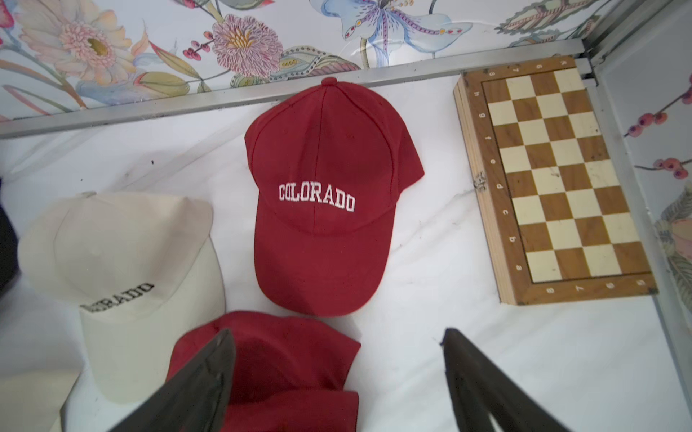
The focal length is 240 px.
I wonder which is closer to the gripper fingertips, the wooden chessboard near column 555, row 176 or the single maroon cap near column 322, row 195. The single maroon cap.
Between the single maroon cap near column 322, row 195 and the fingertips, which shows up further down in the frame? The fingertips.
